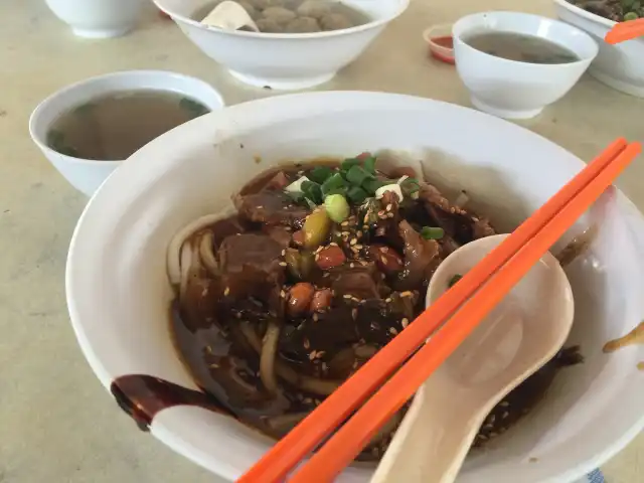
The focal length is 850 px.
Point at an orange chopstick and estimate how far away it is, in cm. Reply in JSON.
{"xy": [452, 333], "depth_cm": 28.8}
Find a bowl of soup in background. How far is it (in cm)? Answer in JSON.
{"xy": [114, 119], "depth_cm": 43.9}
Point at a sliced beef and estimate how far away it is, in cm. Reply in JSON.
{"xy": [453, 217], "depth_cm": 38.7}
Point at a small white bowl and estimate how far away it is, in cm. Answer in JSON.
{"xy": [98, 89], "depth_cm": 44.4}
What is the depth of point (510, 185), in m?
0.39
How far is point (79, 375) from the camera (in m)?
0.35
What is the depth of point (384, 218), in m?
0.37
